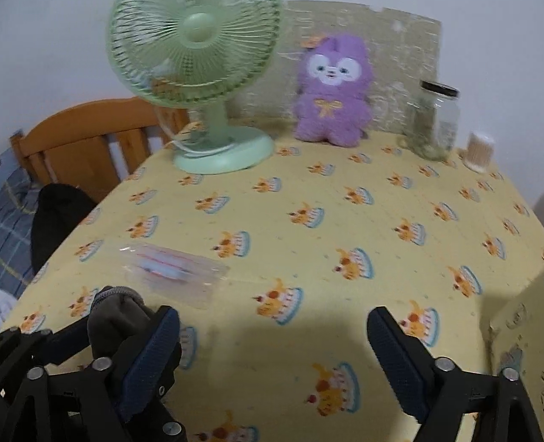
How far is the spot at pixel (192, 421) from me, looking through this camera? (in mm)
Approx. 127 mm

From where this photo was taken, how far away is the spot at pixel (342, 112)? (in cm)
Approx. 40.9 cm

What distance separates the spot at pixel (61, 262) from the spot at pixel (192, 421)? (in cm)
Approx. 25.4 cm

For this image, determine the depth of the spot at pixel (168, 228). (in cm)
Approx. 28.4 cm

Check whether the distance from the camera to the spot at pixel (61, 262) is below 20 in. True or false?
True

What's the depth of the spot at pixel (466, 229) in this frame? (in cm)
Approx. 25.8 cm

